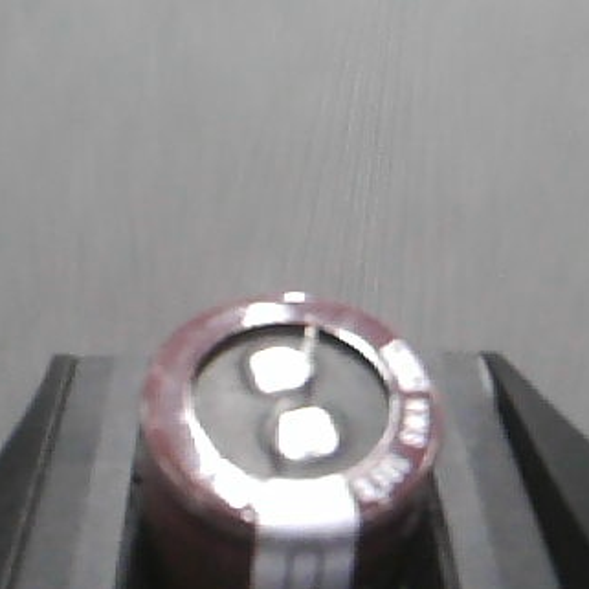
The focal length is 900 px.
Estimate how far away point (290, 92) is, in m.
0.279
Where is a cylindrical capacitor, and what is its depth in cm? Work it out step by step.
Pixel: (288, 413)
Opposite edges: (140, 467), (430, 467)
Size in the image = 430 - 140 = 290 px
True size ≈ 2.8 cm
Distance = focal length × true size / size in the image = 900 × 2.8 / 290 = 8.7 cm
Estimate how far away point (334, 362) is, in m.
0.097
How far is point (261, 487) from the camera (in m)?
0.085
